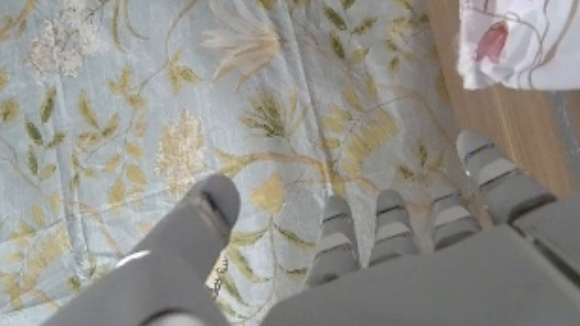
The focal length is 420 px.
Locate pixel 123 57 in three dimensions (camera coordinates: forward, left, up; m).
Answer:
(0.560, 0.215, 0.127)

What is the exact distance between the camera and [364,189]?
46.7 centimetres

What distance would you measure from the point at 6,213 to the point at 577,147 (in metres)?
0.64

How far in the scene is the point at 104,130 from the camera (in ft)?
1.83

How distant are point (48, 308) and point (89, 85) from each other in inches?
10.35

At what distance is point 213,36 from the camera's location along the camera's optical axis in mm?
525

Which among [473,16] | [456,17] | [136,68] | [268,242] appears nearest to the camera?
[473,16]

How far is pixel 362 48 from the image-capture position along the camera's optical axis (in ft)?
1.63

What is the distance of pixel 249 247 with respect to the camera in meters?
0.47

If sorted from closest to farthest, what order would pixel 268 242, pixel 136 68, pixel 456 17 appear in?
pixel 456 17
pixel 268 242
pixel 136 68

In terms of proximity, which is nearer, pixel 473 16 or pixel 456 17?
pixel 473 16

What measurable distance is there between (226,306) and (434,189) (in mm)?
260

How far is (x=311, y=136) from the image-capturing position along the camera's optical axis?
47.9cm

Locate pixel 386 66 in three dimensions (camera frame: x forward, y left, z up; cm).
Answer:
(48.8, -11.7, 10.5)

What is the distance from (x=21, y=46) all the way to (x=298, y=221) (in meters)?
0.46

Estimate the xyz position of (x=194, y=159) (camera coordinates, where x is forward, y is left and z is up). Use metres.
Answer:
(0.513, 0.112, 0.005)

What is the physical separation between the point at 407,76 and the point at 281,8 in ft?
0.57

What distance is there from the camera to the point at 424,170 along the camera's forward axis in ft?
1.54

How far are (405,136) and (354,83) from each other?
0.270 feet

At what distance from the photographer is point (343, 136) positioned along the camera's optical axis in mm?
476

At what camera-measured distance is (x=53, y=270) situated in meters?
0.55

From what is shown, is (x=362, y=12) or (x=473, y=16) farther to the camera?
(x=362, y=12)

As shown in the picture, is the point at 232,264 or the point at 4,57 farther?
the point at 4,57
